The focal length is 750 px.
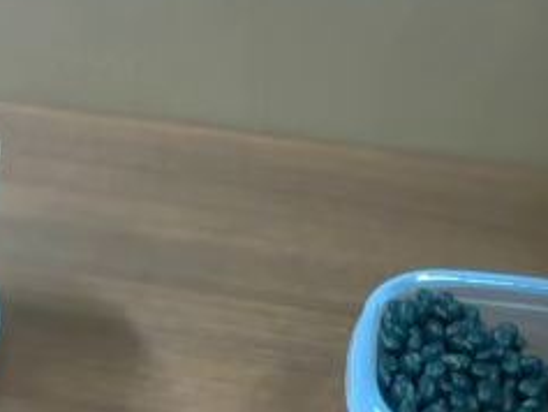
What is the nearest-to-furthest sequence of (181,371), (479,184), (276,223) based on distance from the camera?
1. (181,371)
2. (276,223)
3. (479,184)

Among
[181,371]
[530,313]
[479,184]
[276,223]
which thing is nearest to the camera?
[530,313]

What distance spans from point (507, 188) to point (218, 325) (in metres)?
0.28

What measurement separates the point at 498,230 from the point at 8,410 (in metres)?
0.33

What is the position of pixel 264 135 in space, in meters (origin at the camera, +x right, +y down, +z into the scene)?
(-0.006, -0.061, 0.640)

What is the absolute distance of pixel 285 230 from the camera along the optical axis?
0.50m

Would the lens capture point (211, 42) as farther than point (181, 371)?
Yes

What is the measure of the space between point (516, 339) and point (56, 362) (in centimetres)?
22.2

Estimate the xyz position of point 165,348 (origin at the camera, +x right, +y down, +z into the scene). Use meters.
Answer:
(-0.054, 0.072, 0.396)

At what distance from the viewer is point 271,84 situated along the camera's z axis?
625 millimetres

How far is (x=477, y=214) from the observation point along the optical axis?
53.7 centimetres

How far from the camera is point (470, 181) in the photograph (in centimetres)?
58.2

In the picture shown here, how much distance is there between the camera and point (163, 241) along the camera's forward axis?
19.09 inches

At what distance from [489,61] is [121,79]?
308 millimetres

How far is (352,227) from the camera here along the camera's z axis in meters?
0.51

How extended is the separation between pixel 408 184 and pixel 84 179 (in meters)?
0.24

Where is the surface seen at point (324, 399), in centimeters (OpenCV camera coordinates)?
(2.6, 9.3, 36.8)

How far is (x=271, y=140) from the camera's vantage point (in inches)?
24.85

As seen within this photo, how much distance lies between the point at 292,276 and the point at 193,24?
0.844 feet

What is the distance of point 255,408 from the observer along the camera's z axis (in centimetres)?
36.2

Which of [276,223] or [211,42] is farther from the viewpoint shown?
[211,42]

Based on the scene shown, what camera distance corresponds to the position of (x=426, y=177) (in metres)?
0.59
